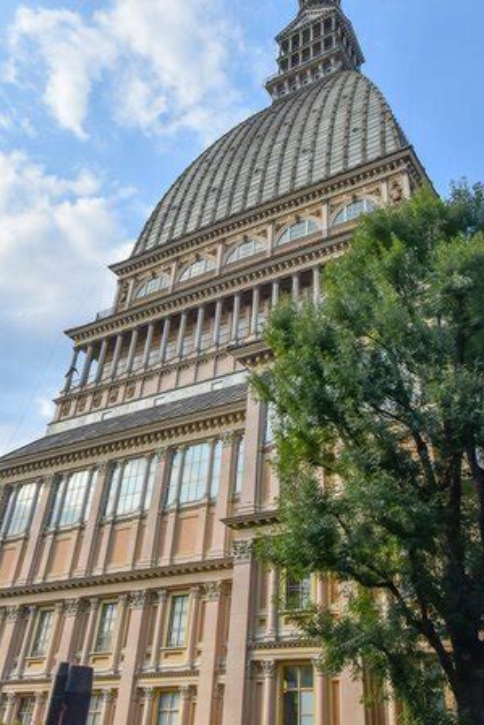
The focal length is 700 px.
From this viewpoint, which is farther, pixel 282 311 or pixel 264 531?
pixel 264 531

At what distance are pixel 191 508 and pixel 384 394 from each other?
1780cm

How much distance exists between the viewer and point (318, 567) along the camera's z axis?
16355 mm

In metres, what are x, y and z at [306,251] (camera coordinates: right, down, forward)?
(3.76, -6.47, 40.16)

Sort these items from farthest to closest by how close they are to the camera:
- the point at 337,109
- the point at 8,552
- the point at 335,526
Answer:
the point at 337,109
the point at 8,552
the point at 335,526

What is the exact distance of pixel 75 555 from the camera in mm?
35222

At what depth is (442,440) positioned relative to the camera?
1566 centimetres

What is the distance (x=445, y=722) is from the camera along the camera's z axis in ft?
49.1

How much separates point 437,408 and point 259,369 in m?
15.9

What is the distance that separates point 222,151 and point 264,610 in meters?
44.6

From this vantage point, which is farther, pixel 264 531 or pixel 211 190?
pixel 211 190

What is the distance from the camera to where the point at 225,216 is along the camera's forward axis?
49.7 meters

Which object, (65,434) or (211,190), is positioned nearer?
(65,434)

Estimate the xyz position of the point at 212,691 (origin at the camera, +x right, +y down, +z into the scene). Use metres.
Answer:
(-1.04, 11.94, 26.65)

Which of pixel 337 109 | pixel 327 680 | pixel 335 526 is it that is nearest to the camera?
pixel 335 526

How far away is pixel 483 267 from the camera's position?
15.9 m

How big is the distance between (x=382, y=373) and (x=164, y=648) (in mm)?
18547

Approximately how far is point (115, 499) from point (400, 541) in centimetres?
2256

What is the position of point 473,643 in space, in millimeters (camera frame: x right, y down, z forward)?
(4768, 5737, 14746)

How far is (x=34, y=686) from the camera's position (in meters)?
32.8

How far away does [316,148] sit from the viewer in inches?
1996

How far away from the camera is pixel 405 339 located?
53.2 ft

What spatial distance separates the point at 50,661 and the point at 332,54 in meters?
59.4
